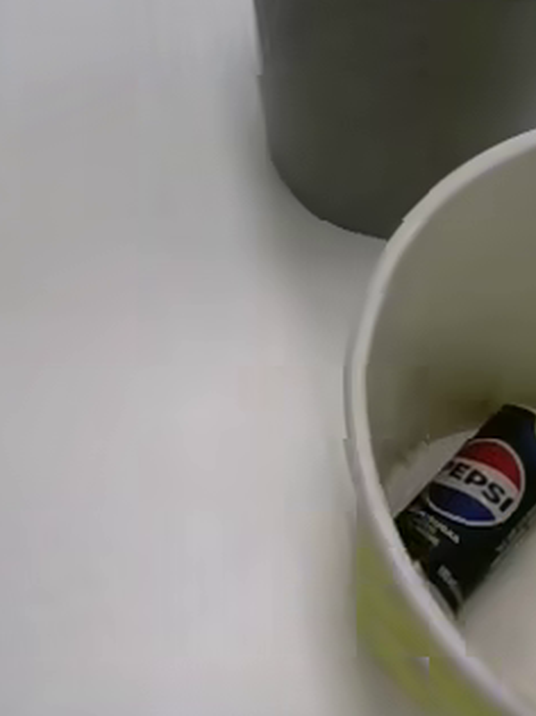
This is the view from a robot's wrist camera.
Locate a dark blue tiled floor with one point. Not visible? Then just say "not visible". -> not visible
